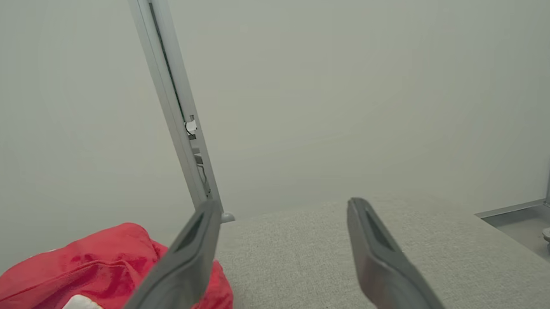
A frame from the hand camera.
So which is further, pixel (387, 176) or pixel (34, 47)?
pixel (387, 176)
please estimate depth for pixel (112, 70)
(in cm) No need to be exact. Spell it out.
sixty-seven centimetres
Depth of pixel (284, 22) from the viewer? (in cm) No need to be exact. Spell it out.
seventy centimetres
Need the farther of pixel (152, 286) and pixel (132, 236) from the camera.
pixel (132, 236)
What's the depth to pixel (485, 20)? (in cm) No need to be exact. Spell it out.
seventy-five centimetres
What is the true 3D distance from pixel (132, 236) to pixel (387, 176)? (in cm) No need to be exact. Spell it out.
sixty-nine centimetres
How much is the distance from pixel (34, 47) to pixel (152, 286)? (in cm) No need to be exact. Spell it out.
seventy-eight centimetres
